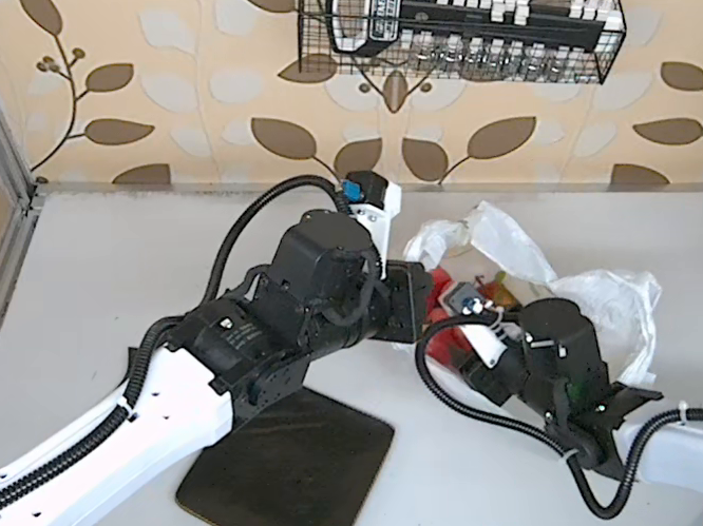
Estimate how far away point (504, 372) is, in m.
0.806
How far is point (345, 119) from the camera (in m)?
1.165
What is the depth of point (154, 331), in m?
0.538
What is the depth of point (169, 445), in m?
0.497
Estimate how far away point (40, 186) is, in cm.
127.6
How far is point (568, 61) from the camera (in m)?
0.886
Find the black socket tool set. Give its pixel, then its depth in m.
(372, 14), 0.863 m
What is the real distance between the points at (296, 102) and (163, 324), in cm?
65.2
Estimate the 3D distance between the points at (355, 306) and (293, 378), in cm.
7.2
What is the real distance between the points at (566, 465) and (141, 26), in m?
0.777
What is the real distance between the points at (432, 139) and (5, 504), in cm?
89.3
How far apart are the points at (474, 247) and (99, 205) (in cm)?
63.8
